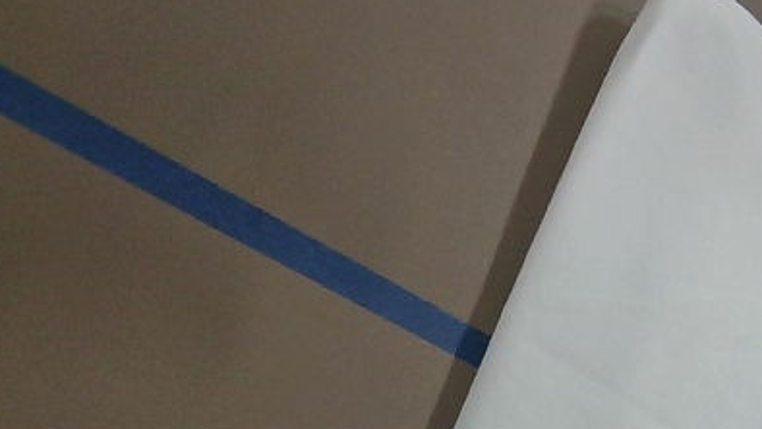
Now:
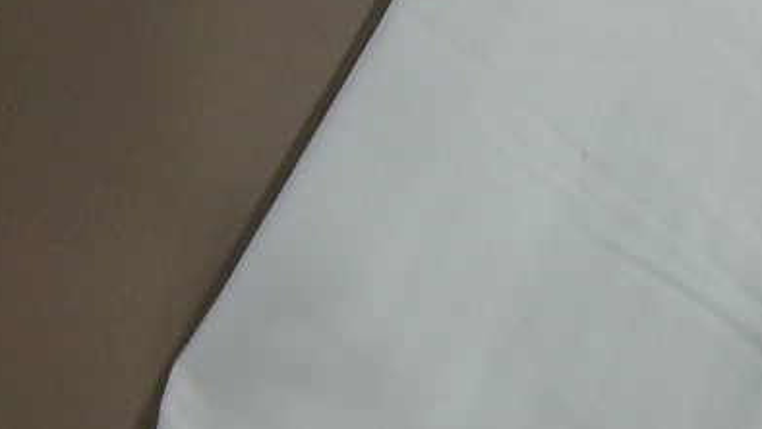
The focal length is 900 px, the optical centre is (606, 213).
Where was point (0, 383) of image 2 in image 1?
out of view
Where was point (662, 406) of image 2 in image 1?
out of view
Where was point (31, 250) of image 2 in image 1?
out of view
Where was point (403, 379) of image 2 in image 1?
out of view
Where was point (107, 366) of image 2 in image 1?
out of view
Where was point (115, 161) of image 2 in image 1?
out of view
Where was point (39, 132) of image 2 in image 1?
out of view
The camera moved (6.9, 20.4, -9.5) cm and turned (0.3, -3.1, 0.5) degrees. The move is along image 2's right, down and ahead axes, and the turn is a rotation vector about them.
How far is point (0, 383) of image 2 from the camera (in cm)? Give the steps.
Same point in image 1: out of view, so can't triangulate
Depth by eye ≈ 26.7 cm
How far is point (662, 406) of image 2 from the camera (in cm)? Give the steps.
Same point in image 1: out of view, so can't triangulate
Depth by eye ≈ 37.9 cm
